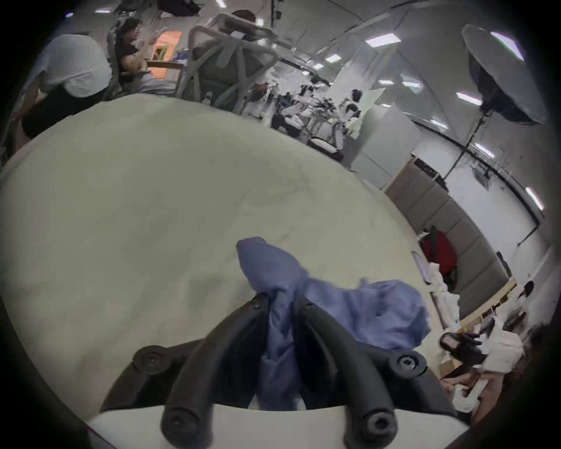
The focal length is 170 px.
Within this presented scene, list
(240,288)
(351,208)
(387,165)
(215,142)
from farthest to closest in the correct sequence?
1. (387,165)
2. (351,208)
3. (215,142)
4. (240,288)

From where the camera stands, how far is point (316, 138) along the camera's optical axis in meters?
2.704

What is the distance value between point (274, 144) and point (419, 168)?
3.549 ft

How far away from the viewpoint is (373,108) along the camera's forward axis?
264.5 cm

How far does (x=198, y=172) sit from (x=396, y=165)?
12.080 ft

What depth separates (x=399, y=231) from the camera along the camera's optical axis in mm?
668

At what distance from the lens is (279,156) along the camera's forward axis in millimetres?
557

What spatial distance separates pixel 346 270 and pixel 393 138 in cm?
340.4

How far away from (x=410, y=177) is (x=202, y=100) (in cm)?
149.1

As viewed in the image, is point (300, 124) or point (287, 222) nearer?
point (287, 222)

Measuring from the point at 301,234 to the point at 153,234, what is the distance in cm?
23.9

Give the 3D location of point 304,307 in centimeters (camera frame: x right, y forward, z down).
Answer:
(1.3, 8.6, 4.7)

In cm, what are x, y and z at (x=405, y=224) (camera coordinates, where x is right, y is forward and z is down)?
(75.9, 83.7, -0.2)

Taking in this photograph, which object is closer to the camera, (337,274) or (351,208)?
(337,274)

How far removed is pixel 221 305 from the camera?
0.155 meters

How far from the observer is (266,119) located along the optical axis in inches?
137.93

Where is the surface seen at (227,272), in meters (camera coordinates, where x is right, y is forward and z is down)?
(-0.064, 0.185, 0.057)

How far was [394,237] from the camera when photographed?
0.580 meters

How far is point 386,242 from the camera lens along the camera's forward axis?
1.621 feet

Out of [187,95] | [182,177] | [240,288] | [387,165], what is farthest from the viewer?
[387,165]

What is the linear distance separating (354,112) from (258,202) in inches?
115.11

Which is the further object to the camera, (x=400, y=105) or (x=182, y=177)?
(x=400, y=105)

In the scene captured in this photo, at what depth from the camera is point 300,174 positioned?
0.524 metres
